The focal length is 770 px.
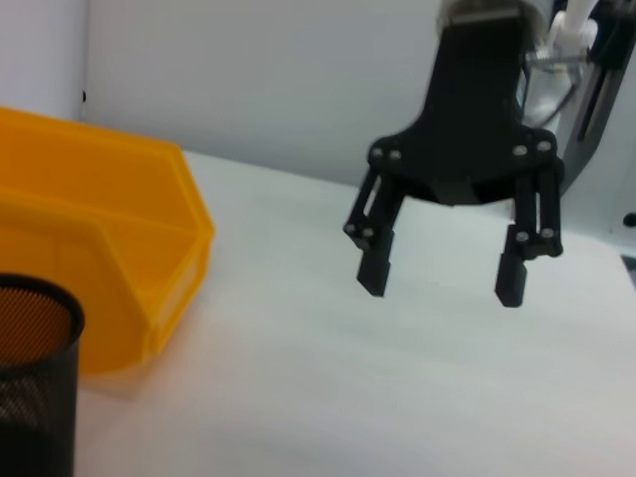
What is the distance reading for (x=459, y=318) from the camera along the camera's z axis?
0.628m

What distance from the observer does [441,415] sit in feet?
1.669

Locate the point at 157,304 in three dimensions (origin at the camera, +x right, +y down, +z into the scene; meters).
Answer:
(-0.096, 0.040, 0.457)

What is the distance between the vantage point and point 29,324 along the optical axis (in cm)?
39.2

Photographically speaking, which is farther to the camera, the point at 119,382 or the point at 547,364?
the point at 547,364

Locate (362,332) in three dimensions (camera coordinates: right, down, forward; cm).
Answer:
(3.4, 7.1, 58.3)

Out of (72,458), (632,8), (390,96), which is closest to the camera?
(72,458)

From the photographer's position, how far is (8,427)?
0.334 m

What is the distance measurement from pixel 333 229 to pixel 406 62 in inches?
8.53

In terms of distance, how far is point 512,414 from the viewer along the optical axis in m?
0.524

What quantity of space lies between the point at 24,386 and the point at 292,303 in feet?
0.969

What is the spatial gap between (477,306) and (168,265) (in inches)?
10.28

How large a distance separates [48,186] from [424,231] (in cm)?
37.3

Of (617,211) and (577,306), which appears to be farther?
(617,211)

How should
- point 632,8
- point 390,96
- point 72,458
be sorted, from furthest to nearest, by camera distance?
point 632,8 > point 390,96 > point 72,458

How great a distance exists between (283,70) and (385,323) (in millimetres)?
366

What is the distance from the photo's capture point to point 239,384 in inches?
19.70

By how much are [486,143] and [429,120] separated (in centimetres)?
3.2

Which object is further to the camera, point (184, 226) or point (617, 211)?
point (617, 211)

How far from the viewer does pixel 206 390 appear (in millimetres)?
489

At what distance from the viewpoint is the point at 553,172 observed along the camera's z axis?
37.7cm

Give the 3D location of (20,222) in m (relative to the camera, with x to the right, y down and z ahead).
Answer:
(-0.165, -0.009, 0.423)

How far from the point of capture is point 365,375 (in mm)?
533
